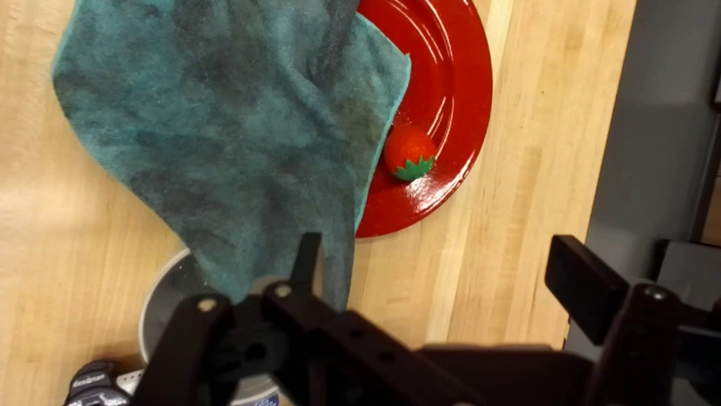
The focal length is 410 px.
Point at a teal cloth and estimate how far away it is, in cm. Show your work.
Position in the image: (243, 124)
Opposite edges: (75, 131), (378, 157)
Size in pixels = √((378 - 75)² + (157 - 131)²) = 304 px
Physical size ≈ 21.8 cm
Distance from the camera = focal length · physical size / size in pixels = 410 · 21.8 / 304 = 29.4 cm
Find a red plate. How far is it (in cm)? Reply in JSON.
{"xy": [471, 73], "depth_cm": 37.7}
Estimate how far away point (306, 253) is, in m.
0.135
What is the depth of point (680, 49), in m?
1.943
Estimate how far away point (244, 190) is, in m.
0.246
